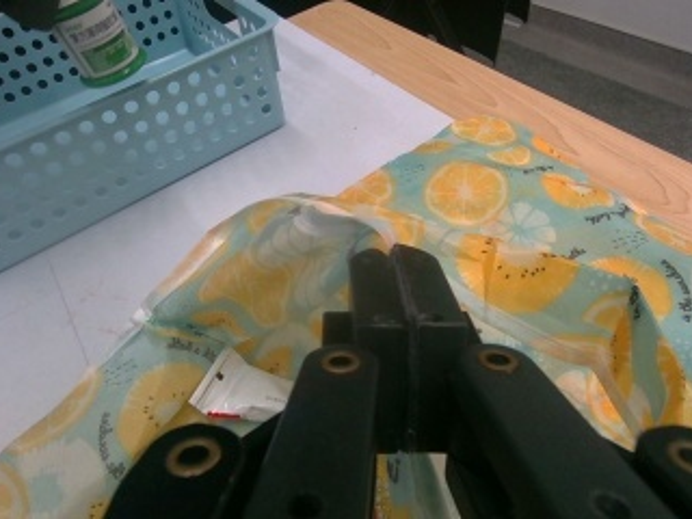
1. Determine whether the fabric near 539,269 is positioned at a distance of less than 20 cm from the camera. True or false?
False
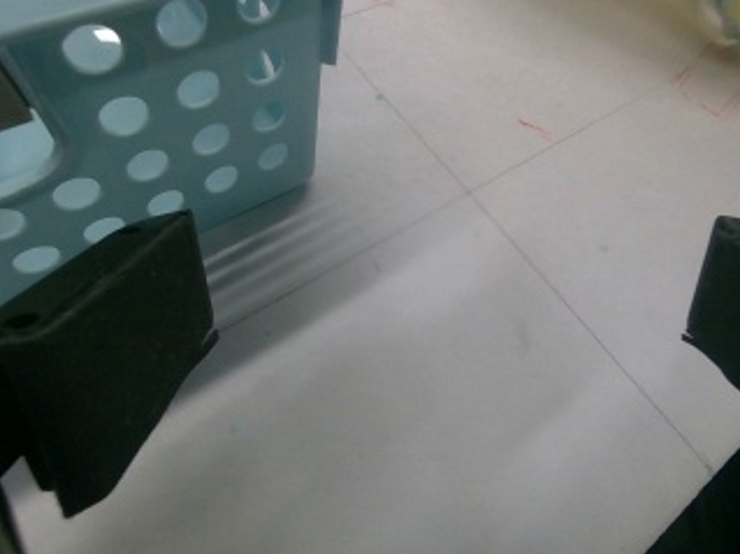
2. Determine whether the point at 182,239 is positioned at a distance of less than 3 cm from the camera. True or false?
False
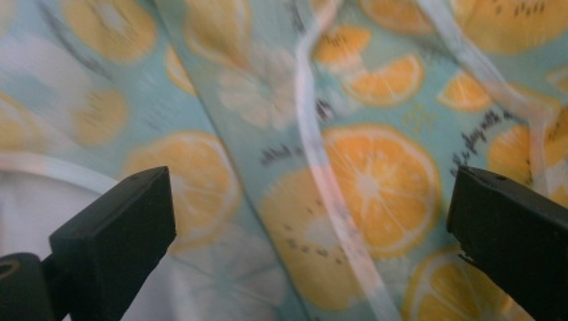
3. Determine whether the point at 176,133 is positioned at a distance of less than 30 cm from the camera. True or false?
True
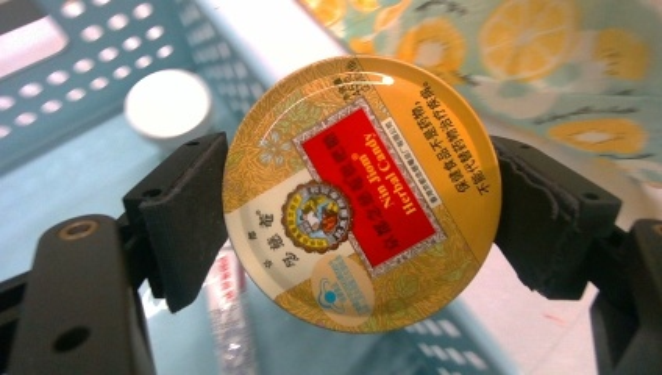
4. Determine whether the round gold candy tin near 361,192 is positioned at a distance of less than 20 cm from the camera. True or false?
True
